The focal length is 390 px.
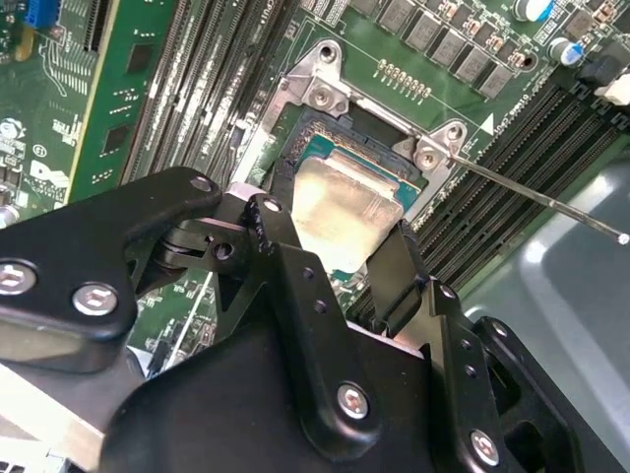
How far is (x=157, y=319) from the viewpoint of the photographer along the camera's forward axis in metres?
0.210

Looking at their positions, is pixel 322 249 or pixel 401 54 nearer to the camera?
pixel 401 54

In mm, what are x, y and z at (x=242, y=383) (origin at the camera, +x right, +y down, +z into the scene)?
(-11, 24, 63)

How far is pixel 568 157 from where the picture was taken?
0.151 metres

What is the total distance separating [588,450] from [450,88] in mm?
113

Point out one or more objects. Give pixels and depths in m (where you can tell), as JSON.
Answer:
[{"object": "cpu", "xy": [346, 202], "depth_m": 0.142}, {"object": "thin wire locking lever", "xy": [540, 196]}]

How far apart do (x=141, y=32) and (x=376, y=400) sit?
0.115 meters

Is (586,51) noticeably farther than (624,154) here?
No

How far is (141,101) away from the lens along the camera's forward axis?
0.444ft

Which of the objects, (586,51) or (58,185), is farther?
(58,185)

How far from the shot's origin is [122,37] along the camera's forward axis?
10.5cm

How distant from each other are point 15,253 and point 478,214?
0.159 m

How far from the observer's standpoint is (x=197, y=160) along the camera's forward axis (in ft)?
0.506

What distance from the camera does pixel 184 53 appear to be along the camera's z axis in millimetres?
132

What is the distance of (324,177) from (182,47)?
2.55 inches

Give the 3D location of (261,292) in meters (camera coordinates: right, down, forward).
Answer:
(-0.012, 0.013, 0.091)

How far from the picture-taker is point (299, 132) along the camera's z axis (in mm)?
145

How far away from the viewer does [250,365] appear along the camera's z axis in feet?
0.219
